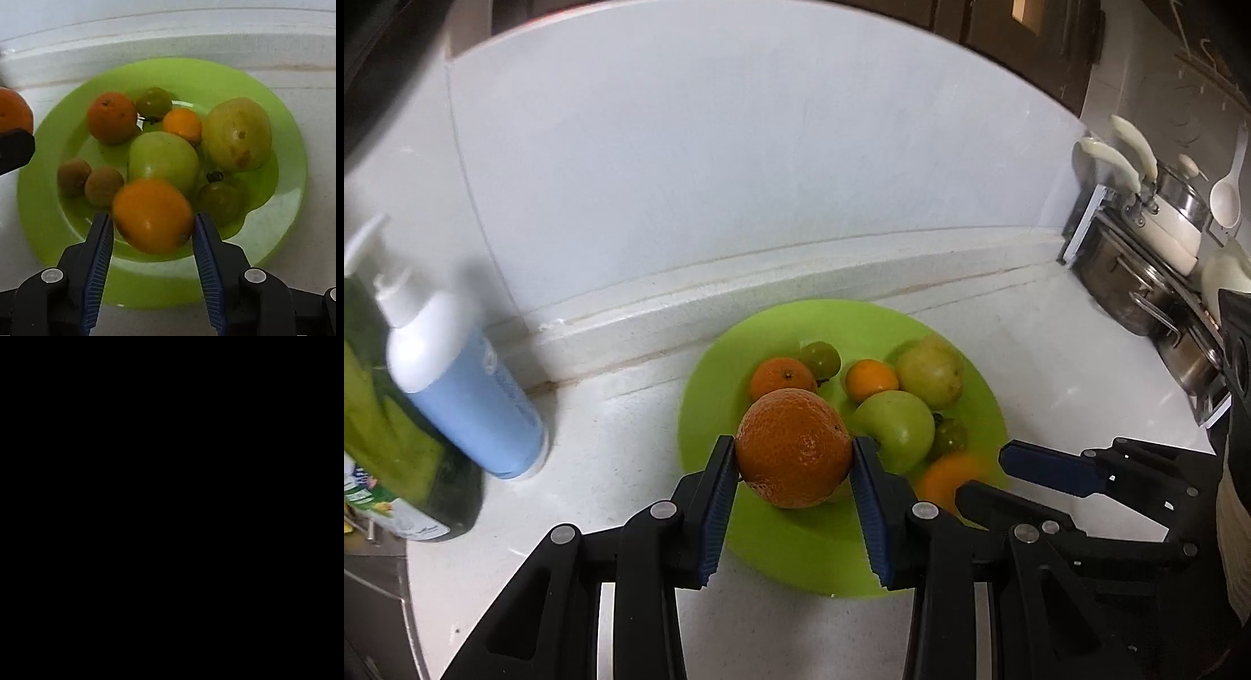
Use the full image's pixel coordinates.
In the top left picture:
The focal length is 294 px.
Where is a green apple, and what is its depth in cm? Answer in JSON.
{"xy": [163, 159], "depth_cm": 17.4}
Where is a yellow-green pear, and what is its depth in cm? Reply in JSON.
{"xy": [239, 133], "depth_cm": 17.4}
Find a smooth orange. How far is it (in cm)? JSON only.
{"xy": [153, 217], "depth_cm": 10.6}
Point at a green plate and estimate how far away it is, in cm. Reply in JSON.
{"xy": [286, 129], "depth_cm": 20.4}
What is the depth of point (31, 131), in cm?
14.8
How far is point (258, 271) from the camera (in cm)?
7.7
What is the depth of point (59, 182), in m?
0.209
